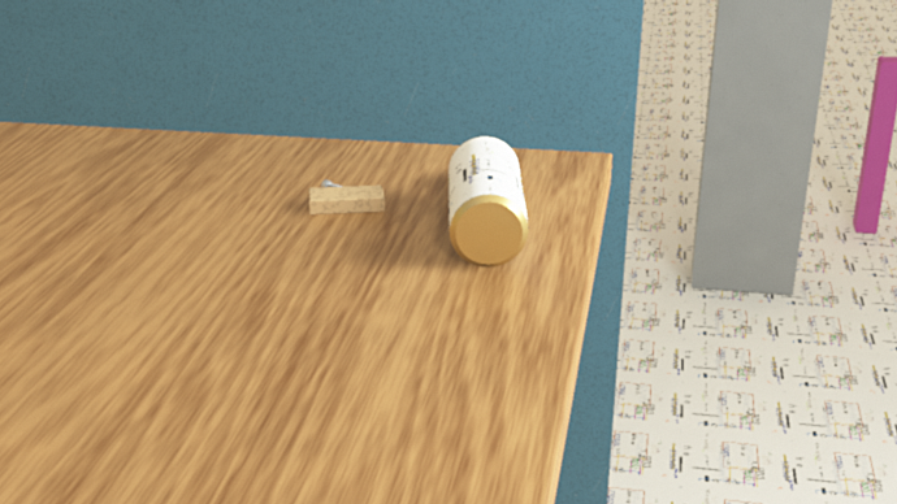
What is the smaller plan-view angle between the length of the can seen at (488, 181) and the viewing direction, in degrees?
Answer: approximately 0°
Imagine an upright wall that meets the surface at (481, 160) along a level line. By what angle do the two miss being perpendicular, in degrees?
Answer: approximately 7°
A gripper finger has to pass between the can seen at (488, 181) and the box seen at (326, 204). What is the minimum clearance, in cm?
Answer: approximately 5.0 cm
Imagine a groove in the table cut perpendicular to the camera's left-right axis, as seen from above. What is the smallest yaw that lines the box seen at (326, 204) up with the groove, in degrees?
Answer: approximately 83°
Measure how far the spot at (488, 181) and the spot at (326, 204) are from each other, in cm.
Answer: approximately 14.7 cm
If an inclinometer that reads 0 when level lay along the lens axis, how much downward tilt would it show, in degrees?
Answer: approximately 23°
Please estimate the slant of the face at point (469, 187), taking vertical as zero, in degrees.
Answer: approximately 61°
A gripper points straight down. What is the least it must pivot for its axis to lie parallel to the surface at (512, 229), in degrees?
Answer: approximately 0°
